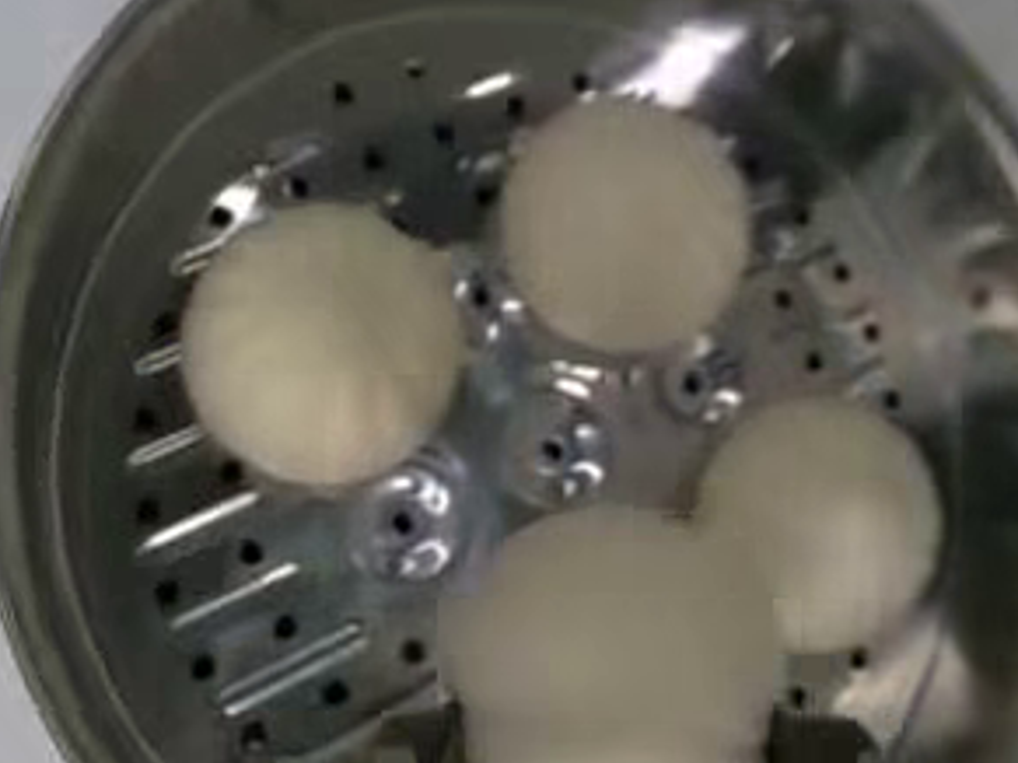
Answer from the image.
Input: How much is the width of the others?
[A] 4.0 centimeters
[B] 2.1 centimeters
[C] 13.7 centimeters
[D] 7.4 centimeters
Output: D
Input: Estimate the camera's range to the steamer.
[A] 8.2 centimeters
[B] 15.2 centimeters
[C] 4.4 centimeters
[D] 28.2 centimeters
Output: D
